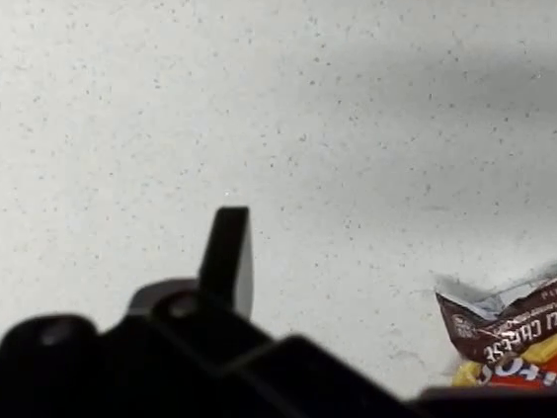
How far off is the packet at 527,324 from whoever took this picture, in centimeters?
49.2
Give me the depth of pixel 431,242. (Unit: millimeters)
484
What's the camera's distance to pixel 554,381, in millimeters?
502
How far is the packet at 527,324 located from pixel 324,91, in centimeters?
21.2
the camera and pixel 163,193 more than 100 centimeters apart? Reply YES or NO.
NO.
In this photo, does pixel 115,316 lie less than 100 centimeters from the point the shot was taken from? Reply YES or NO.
YES.
